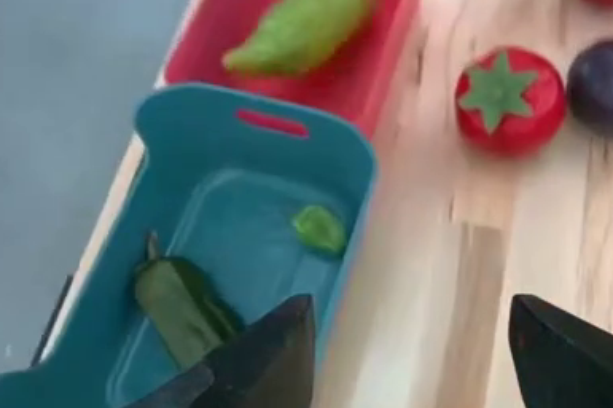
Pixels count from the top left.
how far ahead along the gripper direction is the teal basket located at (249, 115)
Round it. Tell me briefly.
20 centimetres from the fingertips.
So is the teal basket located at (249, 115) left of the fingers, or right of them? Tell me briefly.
Left, judging by the image.
